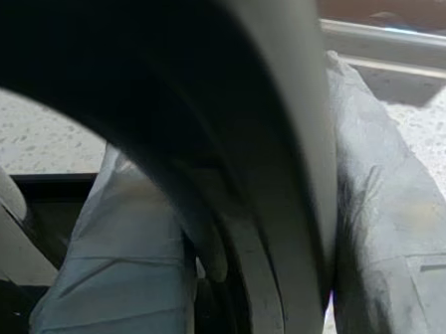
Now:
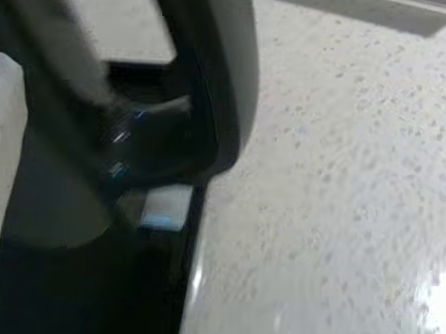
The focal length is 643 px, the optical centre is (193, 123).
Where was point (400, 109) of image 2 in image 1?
hidden
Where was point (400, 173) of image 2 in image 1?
hidden
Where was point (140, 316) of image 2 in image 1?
out of view
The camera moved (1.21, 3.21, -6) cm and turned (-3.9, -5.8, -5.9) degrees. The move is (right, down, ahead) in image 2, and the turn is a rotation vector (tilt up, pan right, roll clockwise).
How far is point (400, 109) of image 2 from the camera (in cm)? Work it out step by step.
In image 1: hidden, so can't triangulate
Estimated depth ~ 33.4 cm
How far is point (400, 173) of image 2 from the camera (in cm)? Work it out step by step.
In image 1: hidden, so can't triangulate
Estimated depth ~ 31.5 cm
